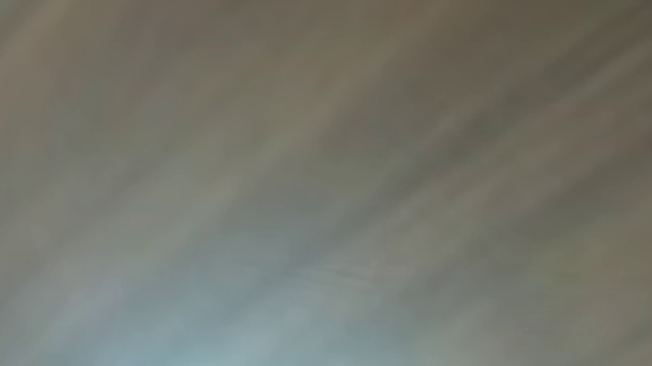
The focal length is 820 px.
The z-distance from the camera to the point at (x=304, y=347) is three hundred seventy-eight millimetres.
The point at (x=216, y=112) sits four hundred seventeen millimetres from the camera.
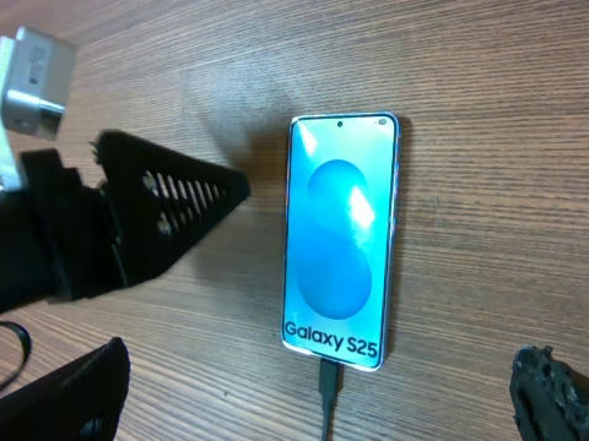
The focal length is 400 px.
The z-distance from the camera to the point at (x=357, y=31) is two hundred twenty-eight millimetres.
The point at (x=531, y=295) sits one hundred eighty-seven millimetres from the camera.
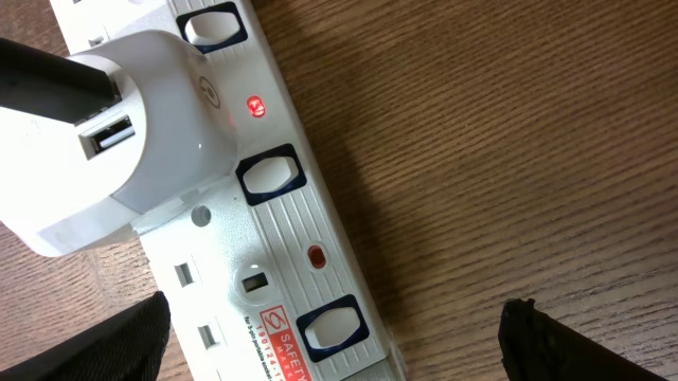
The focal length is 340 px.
The z-distance from the camera to the point at (x=424, y=193) is one hundred twenty-six millimetres.
The point at (x=17, y=179) sits eighty-nine millimetres from the camera.
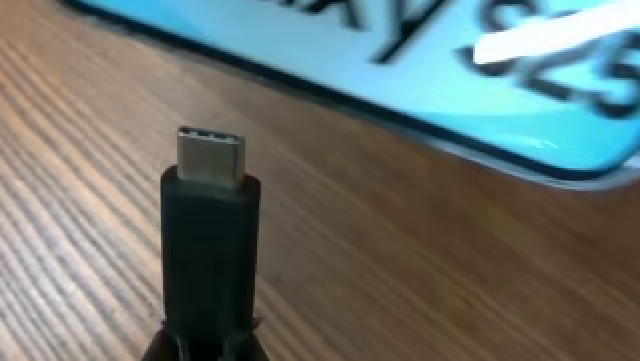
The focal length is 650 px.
The z-distance from the camera to the point at (x=52, y=350) is two hundred thirty-three millimetres.
The point at (x=290, y=310) sits two hundred four millimetres from the camera.
